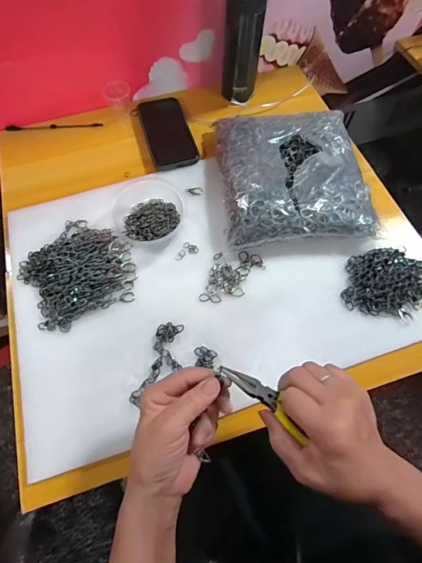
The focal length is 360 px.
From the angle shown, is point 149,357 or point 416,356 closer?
point 149,357

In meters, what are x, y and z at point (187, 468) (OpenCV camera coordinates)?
(-0.024, 0.173, 0.360)

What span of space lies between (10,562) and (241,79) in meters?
1.109

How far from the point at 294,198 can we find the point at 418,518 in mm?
367

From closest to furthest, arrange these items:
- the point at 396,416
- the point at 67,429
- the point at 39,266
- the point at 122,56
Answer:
the point at 67,429 → the point at 39,266 → the point at 122,56 → the point at 396,416

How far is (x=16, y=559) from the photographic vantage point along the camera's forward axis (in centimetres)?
81.7

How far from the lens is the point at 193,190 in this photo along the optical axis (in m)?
0.576

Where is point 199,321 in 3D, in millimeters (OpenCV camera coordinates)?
(-17, 52, 498)

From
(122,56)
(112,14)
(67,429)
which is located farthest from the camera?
(122,56)

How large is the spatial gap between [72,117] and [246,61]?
1.146 feet

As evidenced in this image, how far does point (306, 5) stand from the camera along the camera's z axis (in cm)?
61.8

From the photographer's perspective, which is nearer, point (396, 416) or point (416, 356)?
point (416, 356)

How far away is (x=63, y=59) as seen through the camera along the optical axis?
0.585 m

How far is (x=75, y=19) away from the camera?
1.782 ft

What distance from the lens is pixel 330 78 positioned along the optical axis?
781mm

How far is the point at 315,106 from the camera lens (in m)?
0.683

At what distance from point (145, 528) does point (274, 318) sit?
281 millimetres

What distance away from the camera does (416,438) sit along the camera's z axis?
914 millimetres

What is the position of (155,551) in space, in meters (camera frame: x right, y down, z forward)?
(-0.049, 0.227, 0.331)

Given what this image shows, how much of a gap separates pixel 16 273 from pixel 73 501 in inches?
21.82

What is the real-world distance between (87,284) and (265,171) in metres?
0.318

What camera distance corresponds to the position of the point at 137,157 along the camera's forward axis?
0.639 meters

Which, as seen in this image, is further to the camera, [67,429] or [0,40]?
[0,40]
